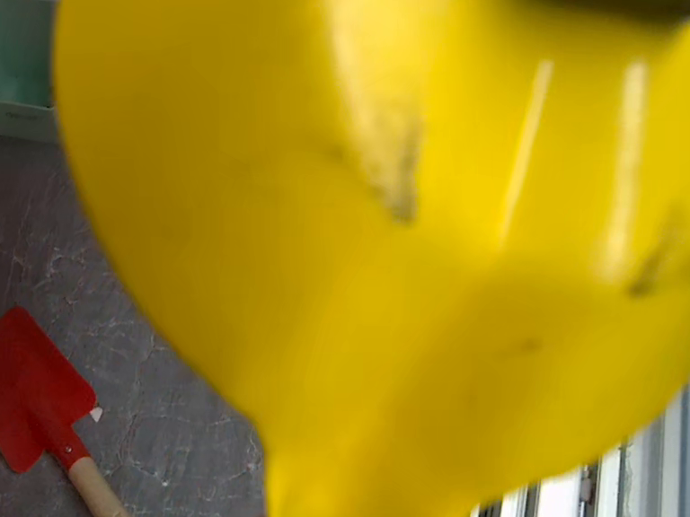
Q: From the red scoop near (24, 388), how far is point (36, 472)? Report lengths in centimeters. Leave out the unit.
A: 5
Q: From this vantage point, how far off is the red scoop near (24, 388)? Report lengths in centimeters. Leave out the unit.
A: 37
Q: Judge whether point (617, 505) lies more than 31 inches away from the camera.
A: no
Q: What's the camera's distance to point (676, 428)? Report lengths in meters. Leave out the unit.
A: 0.42
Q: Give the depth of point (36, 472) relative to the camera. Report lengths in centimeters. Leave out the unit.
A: 35
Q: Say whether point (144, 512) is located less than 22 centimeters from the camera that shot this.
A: no
